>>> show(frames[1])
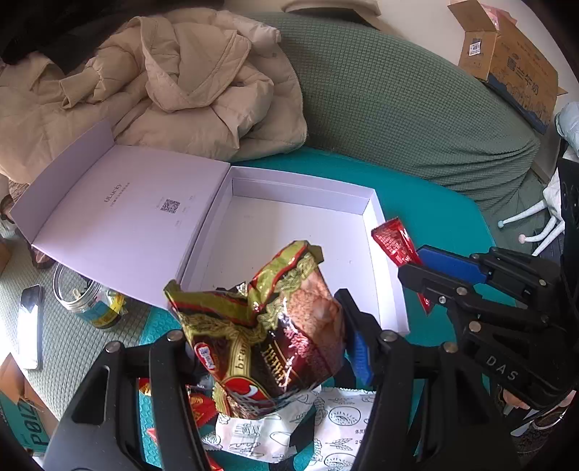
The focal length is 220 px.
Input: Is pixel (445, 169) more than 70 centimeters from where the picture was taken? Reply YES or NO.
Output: NO
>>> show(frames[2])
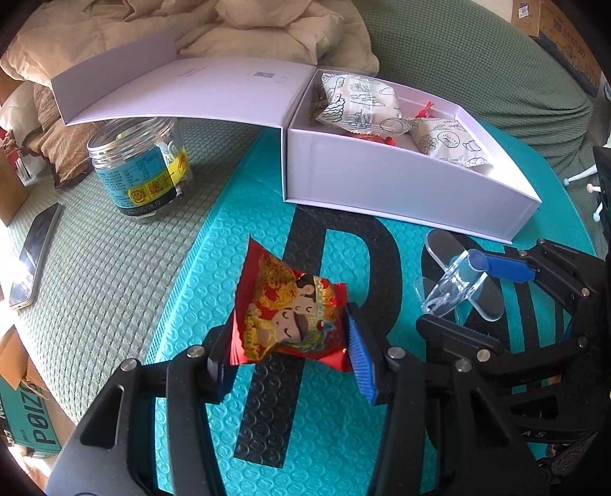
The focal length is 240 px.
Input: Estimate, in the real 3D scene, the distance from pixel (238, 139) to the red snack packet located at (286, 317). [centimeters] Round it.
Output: 21 centimeters
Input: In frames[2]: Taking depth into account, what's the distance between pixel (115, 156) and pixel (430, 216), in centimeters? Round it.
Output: 24 centimeters
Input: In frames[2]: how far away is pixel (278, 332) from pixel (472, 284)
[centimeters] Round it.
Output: 12 centimeters
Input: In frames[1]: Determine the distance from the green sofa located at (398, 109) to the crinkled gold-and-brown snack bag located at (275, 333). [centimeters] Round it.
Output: 51 centimeters
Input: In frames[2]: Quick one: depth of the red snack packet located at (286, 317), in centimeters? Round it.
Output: 10 centimeters
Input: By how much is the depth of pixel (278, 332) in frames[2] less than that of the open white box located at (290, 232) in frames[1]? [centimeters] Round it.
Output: 22 centimeters
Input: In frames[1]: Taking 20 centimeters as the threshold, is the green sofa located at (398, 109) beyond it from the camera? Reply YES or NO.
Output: YES
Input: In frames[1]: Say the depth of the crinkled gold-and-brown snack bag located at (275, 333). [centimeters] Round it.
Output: 7 centimeters
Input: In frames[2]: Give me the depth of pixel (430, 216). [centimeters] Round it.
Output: 16 centimeters
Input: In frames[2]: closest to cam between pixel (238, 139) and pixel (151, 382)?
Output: Pixel (151, 382)
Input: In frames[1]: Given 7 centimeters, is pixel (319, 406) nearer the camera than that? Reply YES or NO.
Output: NO
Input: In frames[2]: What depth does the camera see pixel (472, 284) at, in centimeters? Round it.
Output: 12 centimeters
